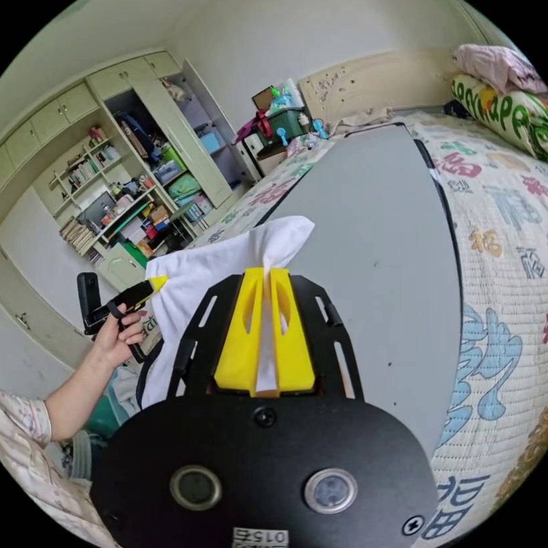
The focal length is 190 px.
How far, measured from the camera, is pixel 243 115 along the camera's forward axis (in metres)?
3.181

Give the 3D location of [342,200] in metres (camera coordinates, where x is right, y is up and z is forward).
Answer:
(0.294, 0.316, 0.754)

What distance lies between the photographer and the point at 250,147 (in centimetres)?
308.5

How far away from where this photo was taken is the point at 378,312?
1.152ft

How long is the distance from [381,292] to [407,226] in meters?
0.266

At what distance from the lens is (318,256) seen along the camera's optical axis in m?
0.569

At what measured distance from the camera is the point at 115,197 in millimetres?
2951

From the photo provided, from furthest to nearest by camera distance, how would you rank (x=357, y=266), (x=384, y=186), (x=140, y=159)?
(x=140, y=159), (x=384, y=186), (x=357, y=266)

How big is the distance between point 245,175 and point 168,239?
8.058 feet

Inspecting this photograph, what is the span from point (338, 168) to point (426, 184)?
2.090 ft

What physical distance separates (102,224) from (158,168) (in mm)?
1607

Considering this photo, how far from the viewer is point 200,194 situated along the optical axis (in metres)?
3.914

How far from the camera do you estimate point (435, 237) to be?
0.401 metres

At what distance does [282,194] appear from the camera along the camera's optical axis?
120.1 cm

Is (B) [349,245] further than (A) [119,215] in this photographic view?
No

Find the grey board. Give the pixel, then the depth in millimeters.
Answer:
(373, 215), 586 millimeters

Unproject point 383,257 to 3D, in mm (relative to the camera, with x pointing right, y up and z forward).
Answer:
(285, 43, 444)

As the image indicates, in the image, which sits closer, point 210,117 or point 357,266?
point 357,266

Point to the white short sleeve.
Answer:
[214, 269]
